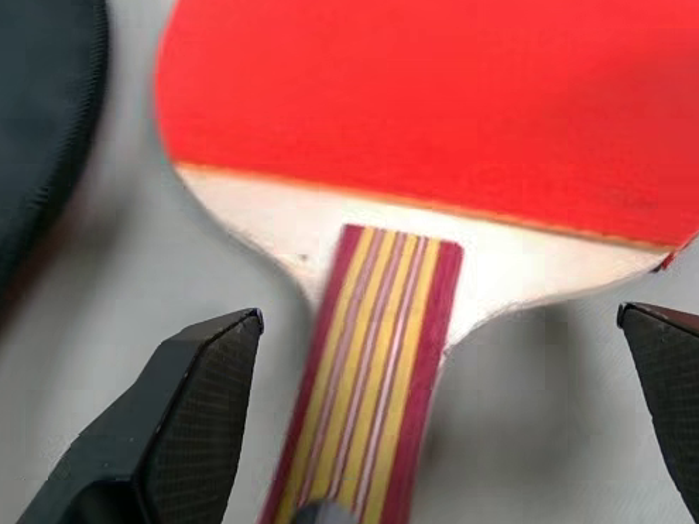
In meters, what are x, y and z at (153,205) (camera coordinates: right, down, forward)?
(-0.051, -0.015, 0.147)

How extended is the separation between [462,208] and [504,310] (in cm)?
2.5

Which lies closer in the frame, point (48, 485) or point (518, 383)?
point (48, 485)

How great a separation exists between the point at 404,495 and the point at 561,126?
86 millimetres

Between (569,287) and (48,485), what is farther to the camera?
(569,287)

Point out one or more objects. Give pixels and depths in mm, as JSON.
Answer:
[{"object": "table tennis paddle", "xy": [458, 81], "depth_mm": 134}]

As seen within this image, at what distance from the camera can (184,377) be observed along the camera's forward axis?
0.073 m

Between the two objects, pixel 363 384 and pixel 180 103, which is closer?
pixel 363 384

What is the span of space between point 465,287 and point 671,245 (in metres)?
0.048

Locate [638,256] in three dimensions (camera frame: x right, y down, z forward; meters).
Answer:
(0.065, -0.001, 0.121)

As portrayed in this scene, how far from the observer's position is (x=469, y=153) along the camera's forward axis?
4.97 inches

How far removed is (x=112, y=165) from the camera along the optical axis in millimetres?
154

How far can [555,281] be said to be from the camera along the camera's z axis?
123mm

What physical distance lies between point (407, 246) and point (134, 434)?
66mm

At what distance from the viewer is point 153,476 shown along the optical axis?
63 millimetres

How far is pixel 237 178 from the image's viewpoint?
141 mm

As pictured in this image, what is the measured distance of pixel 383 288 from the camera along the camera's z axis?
0.110 meters

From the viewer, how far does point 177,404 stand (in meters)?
0.069
